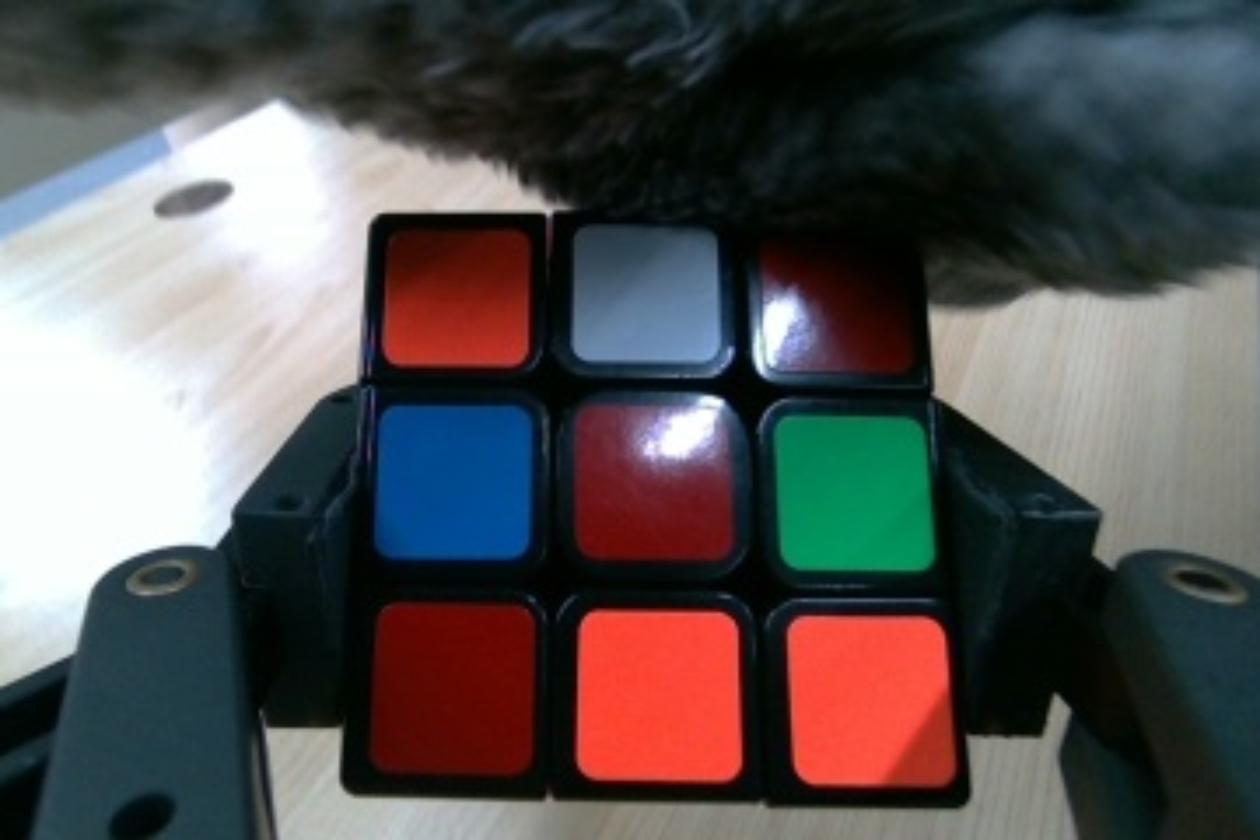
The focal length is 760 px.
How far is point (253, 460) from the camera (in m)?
0.278
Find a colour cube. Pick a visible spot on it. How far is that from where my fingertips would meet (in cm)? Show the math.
Where the fingertips would meet: at (609, 470), depth ≈ 11.4 cm
Colour cube: at (652, 603), depth ≈ 7.6 cm
Ahead = object depth − fingertip depth = 7.6 − 11.4 = -3.8 cm
Right of the fingertips ≈ 0.1 cm
Down from the fingertips ≈ 1.1 cm
Total distance = √(ahead² + right² + down²) = √((-3.8)² + 0.1² + 1.1²) = 4.0 cm
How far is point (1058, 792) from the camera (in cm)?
16.1
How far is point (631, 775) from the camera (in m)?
0.072
